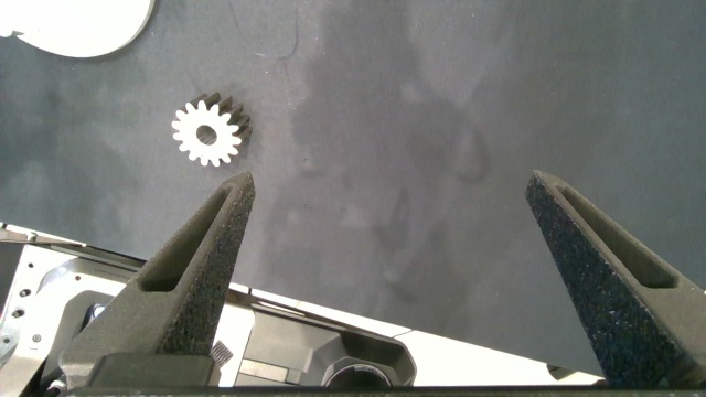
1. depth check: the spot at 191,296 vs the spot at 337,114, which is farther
The spot at 337,114.
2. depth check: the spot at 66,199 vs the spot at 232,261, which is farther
The spot at 66,199.
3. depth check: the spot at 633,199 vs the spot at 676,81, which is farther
The spot at 633,199.
